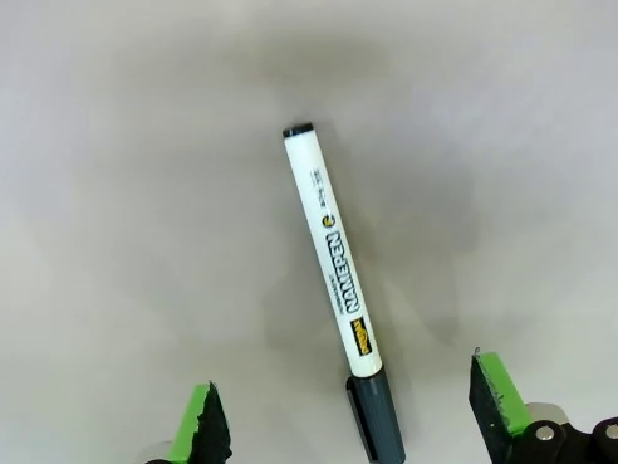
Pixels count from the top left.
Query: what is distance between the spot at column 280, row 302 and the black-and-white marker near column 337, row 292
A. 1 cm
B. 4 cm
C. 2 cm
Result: C.
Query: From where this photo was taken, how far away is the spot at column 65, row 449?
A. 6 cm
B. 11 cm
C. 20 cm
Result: C.
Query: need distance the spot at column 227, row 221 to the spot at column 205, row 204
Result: 1 cm.
